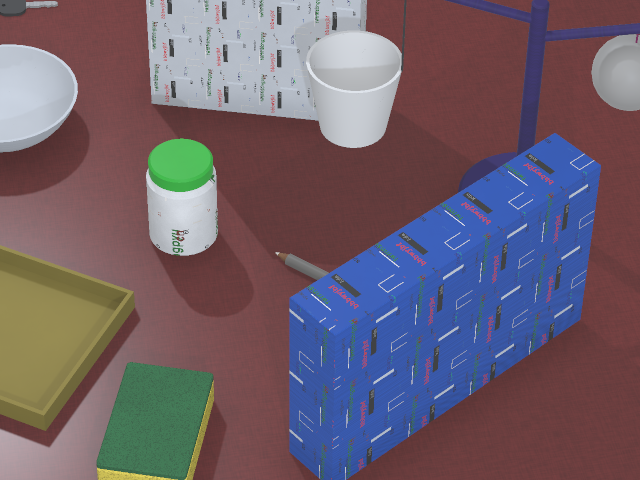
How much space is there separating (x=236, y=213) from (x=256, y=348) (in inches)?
6.67

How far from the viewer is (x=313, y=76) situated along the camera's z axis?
1961 mm

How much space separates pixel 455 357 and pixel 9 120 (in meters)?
0.545

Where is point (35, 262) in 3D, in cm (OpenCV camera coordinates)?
(-25.2, 2.0, 198.2)

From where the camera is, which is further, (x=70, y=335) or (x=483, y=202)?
(x=70, y=335)

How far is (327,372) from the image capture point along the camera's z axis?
1.733 m

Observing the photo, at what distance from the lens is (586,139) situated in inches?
83.95

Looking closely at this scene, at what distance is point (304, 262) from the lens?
199.6cm

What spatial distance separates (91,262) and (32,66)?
0.251 m

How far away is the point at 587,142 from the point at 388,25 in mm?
254

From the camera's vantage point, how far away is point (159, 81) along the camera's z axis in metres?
2.140

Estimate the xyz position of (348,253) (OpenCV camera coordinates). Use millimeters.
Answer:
(26, 12, 2019)

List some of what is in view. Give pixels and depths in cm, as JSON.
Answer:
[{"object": "cup", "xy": [354, 85], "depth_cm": 203.6}, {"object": "box", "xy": [439, 308], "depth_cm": 178.1}]

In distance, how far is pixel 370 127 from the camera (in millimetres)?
1990

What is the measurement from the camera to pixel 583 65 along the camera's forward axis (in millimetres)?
2210

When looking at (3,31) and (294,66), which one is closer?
(294,66)

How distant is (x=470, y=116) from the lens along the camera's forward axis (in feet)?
7.067

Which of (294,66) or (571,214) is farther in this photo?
(294,66)
